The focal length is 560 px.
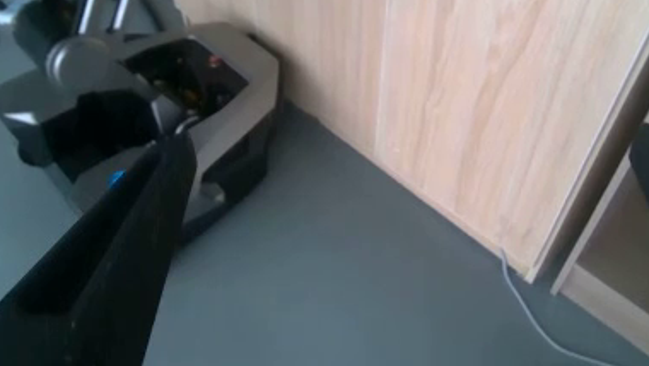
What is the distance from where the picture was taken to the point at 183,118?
3.519ft

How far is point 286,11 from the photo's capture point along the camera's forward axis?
1126 mm

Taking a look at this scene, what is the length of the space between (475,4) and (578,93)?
194 mm

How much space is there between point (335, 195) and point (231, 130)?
273 millimetres

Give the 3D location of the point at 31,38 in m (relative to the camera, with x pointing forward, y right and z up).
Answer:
(0.874, -0.447, 0.221)

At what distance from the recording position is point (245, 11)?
4.045 ft

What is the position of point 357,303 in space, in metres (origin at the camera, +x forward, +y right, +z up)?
(1.051, 0.063, -0.226)

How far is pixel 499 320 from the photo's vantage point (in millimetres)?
1031

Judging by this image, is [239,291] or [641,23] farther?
[239,291]

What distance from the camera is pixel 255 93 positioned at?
1101mm

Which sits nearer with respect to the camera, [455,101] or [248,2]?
[455,101]

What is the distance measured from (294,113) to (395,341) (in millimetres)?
589

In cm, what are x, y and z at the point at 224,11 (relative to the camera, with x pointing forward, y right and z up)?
(129.1, -22.9, 39.5)

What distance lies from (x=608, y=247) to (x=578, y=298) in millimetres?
116

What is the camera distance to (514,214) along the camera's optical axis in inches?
38.45

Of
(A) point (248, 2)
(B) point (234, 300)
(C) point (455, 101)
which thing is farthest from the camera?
(A) point (248, 2)

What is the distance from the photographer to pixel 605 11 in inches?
26.27

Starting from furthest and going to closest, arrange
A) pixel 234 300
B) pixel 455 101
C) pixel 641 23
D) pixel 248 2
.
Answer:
pixel 248 2
pixel 234 300
pixel 455 101
pixel 641 23

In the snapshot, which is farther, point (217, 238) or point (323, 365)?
point (217, 238)

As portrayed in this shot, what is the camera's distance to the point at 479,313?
1041 mm

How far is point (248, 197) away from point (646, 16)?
31.81 inches

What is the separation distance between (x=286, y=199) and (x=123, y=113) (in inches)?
14.16

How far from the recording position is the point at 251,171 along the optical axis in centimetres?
113.9
